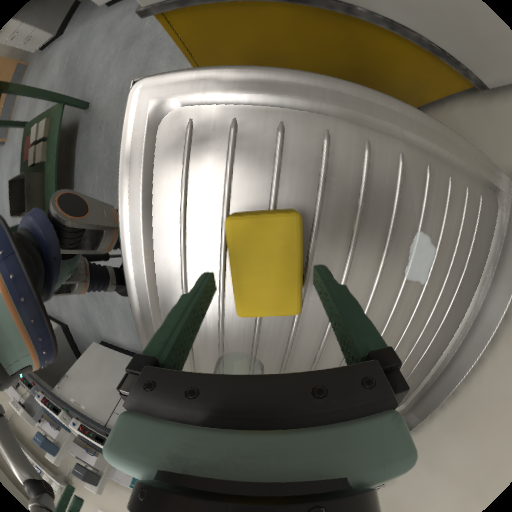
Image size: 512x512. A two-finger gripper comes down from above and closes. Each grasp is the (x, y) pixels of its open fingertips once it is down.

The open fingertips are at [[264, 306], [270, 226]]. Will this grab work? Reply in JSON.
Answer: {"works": false, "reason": "finger_hits_object"}

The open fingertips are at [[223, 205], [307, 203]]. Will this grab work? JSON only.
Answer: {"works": false, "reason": "off_balance"}

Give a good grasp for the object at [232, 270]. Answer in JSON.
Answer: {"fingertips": [[223, 262], [309, 257]]}

